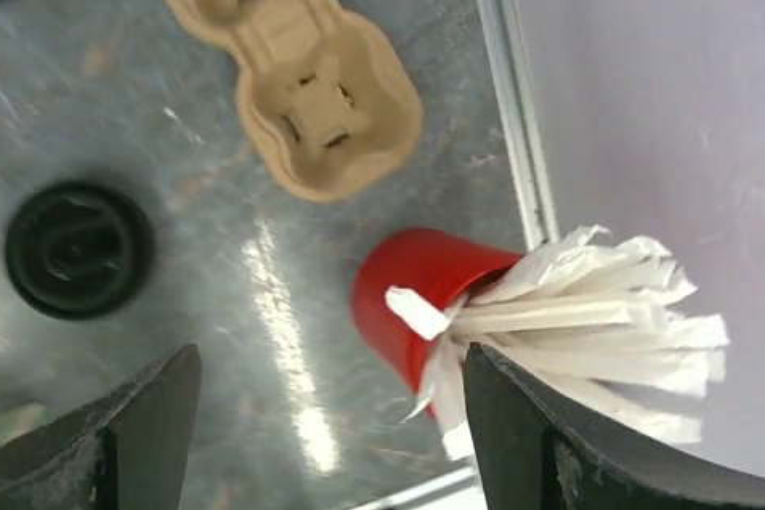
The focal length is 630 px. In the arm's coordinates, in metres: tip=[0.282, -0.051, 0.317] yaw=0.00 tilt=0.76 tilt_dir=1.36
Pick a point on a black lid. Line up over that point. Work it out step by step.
Black lid: at (79, 238)
Going straight down, the gripper lands at: (249, 247)
Error right in the image ≈ -0.105 m
Error up in the image ≈ 0.012 m
Image right, in the arm's axes = (cos(yaw), sin(yaw)) = (cos(0.00), sin(0.00)) = (1.000, 0.000)
Image up, in the arm's axes = (-sin(yaw), cos(yaw)) = (0.000, 1.000)
Move = error right × image right + error up × image up = -0.105 × (1.000, 0.000) + 0.012 × (0.000, 1.000) = (-0.105, 0.012) m
New position = tip + move = (0.282, -0.051) + (-0.105, 0.012) = (0.177, -0.039) m
Length of the move = √((-0.105)² + 0.012²) = 0.106 m
Lined up already (within 0.02 m)? 0.106 ≥ 0.02, so no
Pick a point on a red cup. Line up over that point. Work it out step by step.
Red cup: at (432, 262)
Going straight down, the gripper lands at: (249, 247)
Error right in the image ≈ 0.099 m
Error up in the image ≈ -0.002 m
Image right, in the arm's axes = (cos(yaw), sin(yaw)) = (cos(0.00), sin(0.00)) = (1.000, 0.000)
Image up, in the arm's axes = (-sin(yaw), cos(yaw)) = (0.000, 1.000)
Move = error right × image right + error up × image up = 0.099 × (1.000, 0.000) + (-0.002) × (0.000, 1.000) = (0.099, -0.002) m
New position = tip + move = (0.282, -0.051) + (0.099, -0.002) = (0.381, -0.053) m
Length of the move = √(0.099² + (-0.002)²) = 0.099 m
Lined up already (within 0.02 m)? 0.099 ≥ 0.02, so no
